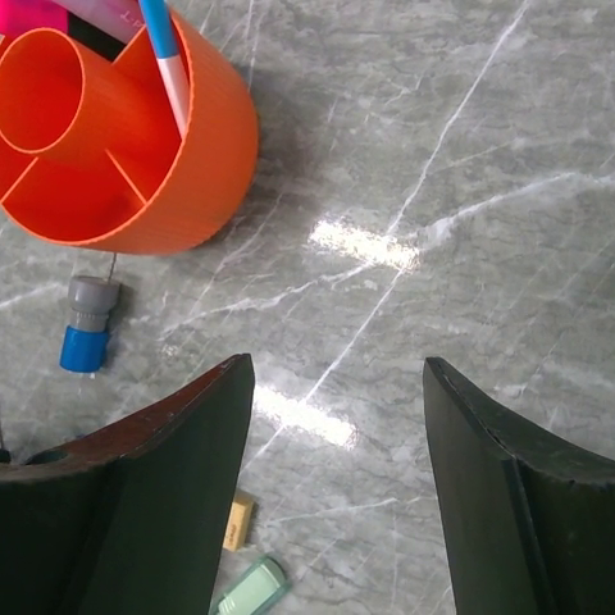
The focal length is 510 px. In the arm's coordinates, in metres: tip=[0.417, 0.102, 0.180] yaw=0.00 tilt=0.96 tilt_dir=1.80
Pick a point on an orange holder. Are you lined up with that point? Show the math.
Orange holder: pixel (89, 163)
Going straight down, the gripper lands at: (431, 347)
Gap right in the image ≈ -0.164 m
Gap up in the image ≈ 0.100 m
Image right, in the arm's axes = (cos(yaw), sin(yaw)) = (cos(0.00), sin(0.00)) = (1.000, 0.000)
Image up, in the arm's axes = (-sin(yaw), cos(yaw)) = (0.000, 1.000)
Move = gap right × image right + gap up × image up = -0.164 × (1.000, 0.000) + 0.100 × (0.000, 1.000) = (-0.164, 0.100) m
Target = tip + move = (0.417, 0.102) + (-0.164, 0.100) = (0.253, 0.202) m
Distance to move = √((-0.164)² + 0.100²) = 0.192 m
Lined up (within 0.02 m)? 0.192 ≥ 0.02, so no
